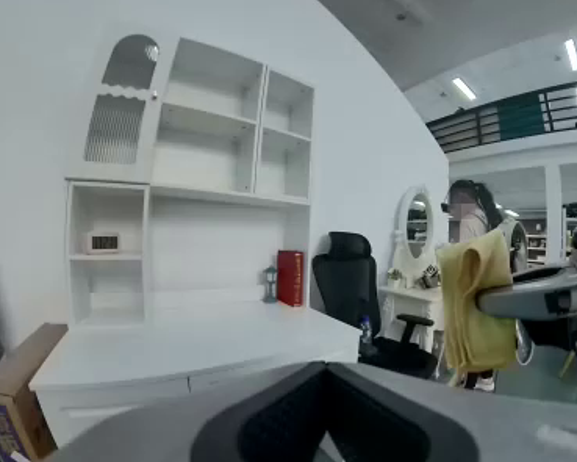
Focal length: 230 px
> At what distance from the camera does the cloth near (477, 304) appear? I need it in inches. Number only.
7.2
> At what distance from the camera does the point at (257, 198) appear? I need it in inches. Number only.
40.5
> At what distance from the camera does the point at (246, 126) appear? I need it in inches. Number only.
39.9
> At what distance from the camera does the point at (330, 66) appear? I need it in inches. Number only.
58.2
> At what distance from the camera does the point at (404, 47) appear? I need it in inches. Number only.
116.0
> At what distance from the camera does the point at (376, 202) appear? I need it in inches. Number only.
65.5
